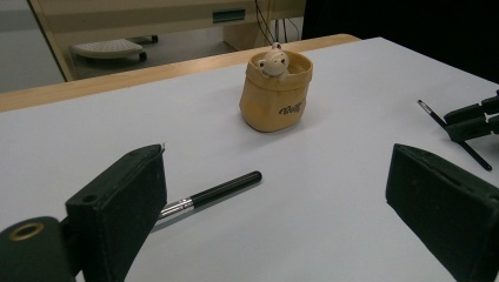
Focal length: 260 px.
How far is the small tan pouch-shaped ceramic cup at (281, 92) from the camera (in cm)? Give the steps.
True size ≈ 7.3 cm
Endpoints: (245, 85), (305, 97)
Apparent size = √((305 - 245)² + (97 - 85)²) = 61 px
Depth = focal length × true size / apparent size = 260 × 7.3 / 61 = 31.1 cm
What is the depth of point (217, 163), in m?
0.275
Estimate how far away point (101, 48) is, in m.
1.643
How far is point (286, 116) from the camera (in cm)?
30.7
